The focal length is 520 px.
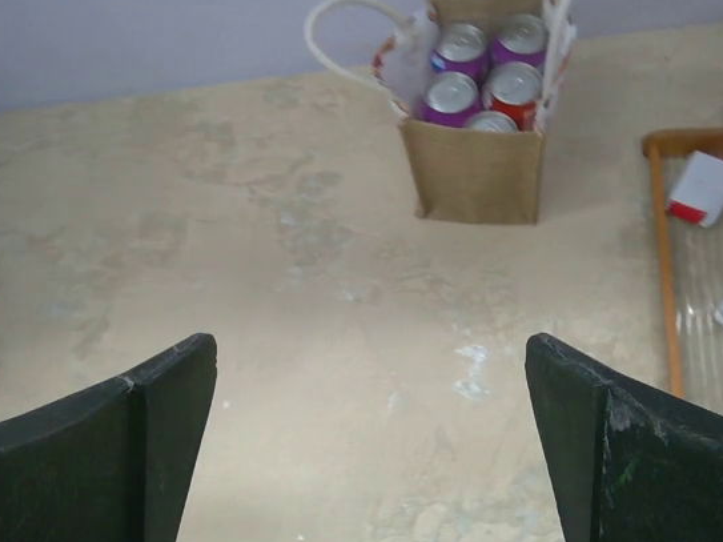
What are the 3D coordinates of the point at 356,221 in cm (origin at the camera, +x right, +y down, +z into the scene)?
(-0.6, -6.0, 64.5)

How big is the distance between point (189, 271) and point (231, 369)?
0.147 m

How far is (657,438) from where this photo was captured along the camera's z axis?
0.261 feet

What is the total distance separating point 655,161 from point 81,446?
0.624 meters

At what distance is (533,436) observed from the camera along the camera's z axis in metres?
0.508

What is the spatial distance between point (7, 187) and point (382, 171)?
57.5cm

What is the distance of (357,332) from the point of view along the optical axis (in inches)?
23.20

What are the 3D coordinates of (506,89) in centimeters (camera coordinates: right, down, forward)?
(14.8, -18.5, 53.4)

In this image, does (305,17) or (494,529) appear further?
(305,17)

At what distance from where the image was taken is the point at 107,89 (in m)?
0.819

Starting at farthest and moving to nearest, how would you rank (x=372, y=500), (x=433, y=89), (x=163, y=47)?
(x=163, y=47)
(x=433, y=89)
(x=372, y=500)

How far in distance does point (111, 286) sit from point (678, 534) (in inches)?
28.17

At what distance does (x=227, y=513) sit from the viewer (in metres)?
0.541

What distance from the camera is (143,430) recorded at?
0.103 meters

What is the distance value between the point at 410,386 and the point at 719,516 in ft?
1.631

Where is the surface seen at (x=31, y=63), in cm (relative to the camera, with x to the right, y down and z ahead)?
(-48.5, -30.5, 78.3)

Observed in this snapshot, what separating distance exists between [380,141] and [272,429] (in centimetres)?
38.0

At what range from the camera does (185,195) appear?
71.8cm

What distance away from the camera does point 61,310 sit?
68.7 centimetres

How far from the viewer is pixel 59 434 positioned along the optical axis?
0.260ft

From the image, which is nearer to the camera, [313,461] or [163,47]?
[313,461]

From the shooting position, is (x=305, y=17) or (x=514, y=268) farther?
(x=305, y=17)

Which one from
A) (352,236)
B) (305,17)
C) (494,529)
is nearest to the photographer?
(494,529)
